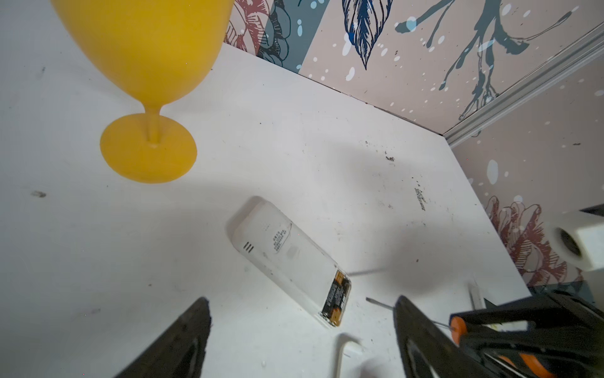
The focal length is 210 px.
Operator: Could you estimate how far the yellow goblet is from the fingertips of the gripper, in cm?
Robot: 13.0 centimetres
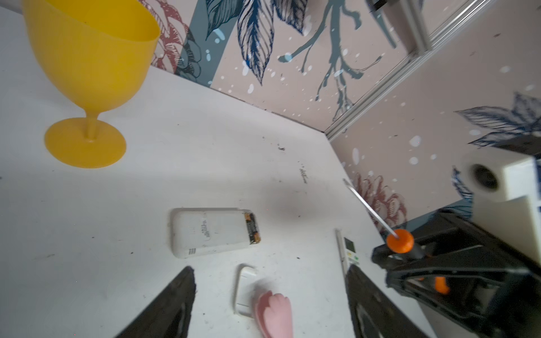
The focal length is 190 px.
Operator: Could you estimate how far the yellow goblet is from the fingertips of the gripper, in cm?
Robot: 18.4 centimetres
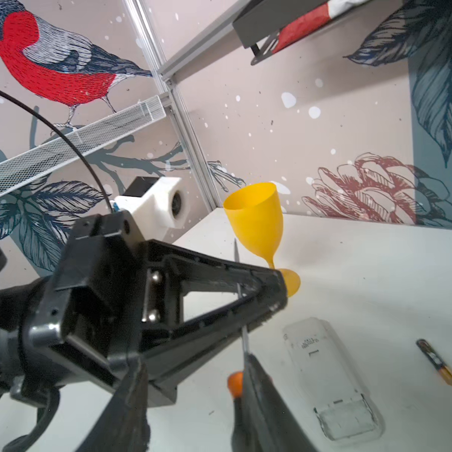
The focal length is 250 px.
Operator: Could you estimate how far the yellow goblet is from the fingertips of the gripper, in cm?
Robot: 27.7 centimetres
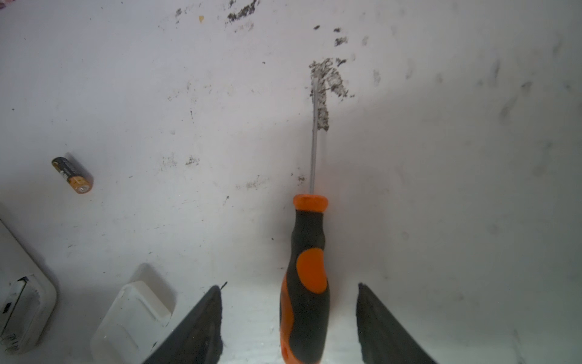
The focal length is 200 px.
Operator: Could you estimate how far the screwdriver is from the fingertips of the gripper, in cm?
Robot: 1.0 centimetres
